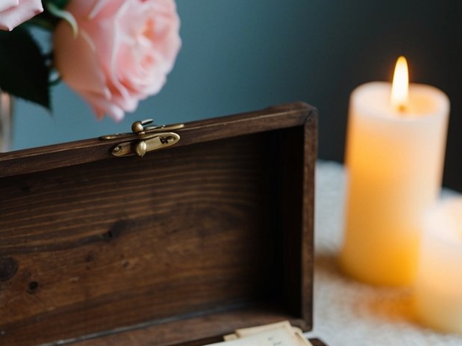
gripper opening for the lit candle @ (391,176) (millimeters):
66
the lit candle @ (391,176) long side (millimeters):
158
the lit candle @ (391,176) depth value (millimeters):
1251
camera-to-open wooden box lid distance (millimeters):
1083
